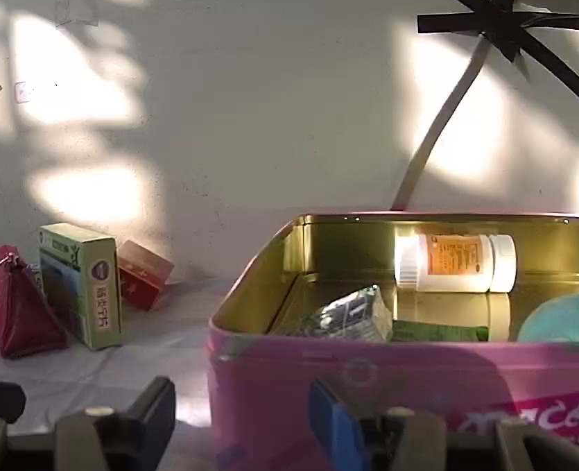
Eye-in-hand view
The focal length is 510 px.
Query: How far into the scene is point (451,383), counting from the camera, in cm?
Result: 18.3 cm
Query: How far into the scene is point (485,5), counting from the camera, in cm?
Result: 45.4 cm
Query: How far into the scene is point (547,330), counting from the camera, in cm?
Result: 25.0 cm
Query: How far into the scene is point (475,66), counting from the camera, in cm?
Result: 47.6 cm
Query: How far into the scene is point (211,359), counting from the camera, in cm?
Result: 20.5 cm
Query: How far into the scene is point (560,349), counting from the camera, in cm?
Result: 17.4 cm
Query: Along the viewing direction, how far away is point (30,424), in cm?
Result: 25.0 cm
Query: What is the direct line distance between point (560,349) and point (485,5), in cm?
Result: 40.1 cm
